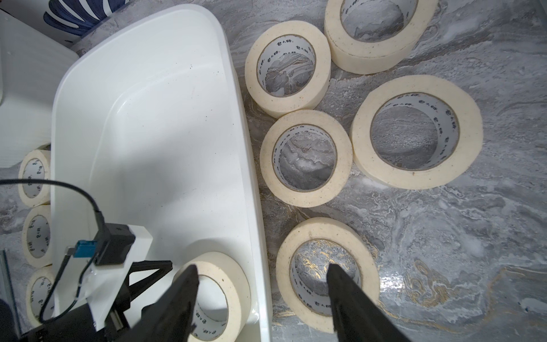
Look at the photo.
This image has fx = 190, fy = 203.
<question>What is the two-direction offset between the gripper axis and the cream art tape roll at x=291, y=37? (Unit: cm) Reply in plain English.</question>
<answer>In its own frame, the gripper should go toward the cream art tape roll at x=291, y=37 by 3.4 cm right and 11.9 cm up.</answer>
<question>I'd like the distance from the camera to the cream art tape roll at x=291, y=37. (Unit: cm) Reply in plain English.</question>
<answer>The cream art tape roll at x=291, y=37 appears at a camera distance of 26.1 cm.</answer>
